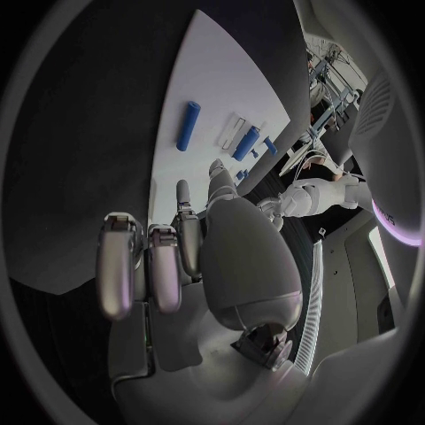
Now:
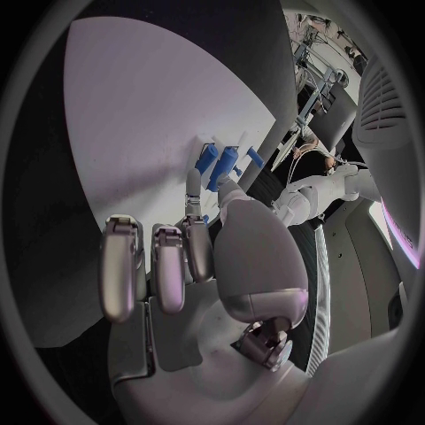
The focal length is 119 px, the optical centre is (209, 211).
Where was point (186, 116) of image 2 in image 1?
[233, 94]
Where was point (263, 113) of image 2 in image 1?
[280, 110]
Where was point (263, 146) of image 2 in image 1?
[278, 141]
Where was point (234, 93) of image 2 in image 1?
[263, 89]
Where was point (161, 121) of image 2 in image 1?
[220, 91]
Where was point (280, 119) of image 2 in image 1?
[293, 123]
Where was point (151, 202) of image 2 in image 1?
[193, 150]
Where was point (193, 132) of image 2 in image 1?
[233, 107]
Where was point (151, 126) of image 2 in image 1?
[214, 91]
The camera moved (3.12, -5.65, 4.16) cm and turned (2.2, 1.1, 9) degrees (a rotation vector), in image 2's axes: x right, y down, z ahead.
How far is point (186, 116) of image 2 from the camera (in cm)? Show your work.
In image 1: (233, 94)
Lens distortion: too large to triangulate
Depth by eye ≈ 9.5 cm
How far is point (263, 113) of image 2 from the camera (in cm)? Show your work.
In image 1: (280, 110)
Lens distortion: too large to triangulate
Depth by eye ≈ 19.5 cm
